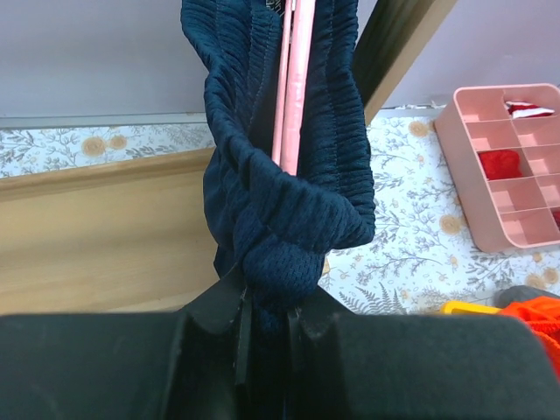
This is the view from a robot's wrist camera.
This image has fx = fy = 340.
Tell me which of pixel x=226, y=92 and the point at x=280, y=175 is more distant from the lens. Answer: pixel x=226, y=92
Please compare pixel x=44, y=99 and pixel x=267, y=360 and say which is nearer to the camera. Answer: pixel x=267, y=360
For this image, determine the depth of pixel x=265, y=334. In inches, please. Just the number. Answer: 3.8
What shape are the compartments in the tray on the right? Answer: Roughly rectangular
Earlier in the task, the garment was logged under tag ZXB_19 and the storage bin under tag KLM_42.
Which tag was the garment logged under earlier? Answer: The garment was logged under tag ZXB_19.
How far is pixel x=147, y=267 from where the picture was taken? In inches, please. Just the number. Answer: 20.9
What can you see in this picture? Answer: Your gripper is at a piece of dark navy ribbed fabric hanging around a pink rod-like object, above a floral-patterned surface with a wooden panel, a pink compartment tray and some orange-red fabric nearby.
